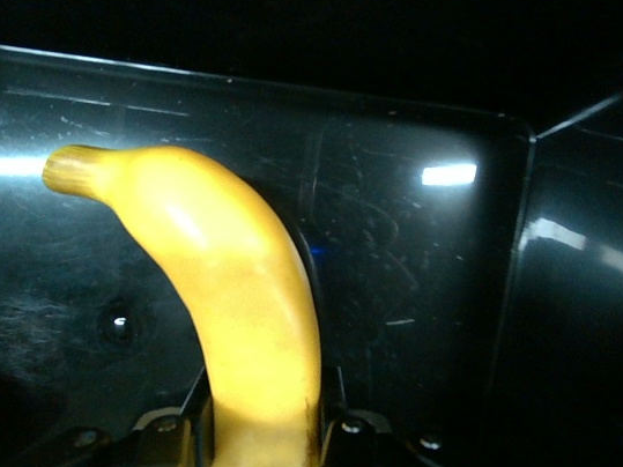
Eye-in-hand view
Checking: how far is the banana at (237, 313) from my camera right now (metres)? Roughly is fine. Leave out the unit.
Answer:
0.13
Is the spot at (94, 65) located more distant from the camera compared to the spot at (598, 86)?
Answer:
yes
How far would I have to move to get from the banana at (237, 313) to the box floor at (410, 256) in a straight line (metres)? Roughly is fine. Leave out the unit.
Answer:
0.08
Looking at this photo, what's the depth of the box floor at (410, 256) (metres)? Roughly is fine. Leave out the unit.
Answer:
0.17
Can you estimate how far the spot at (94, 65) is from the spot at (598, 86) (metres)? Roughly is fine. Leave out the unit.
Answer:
0.19
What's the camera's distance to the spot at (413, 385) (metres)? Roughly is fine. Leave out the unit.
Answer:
0.17
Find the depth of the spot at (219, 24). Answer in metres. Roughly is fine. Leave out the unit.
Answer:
0.16
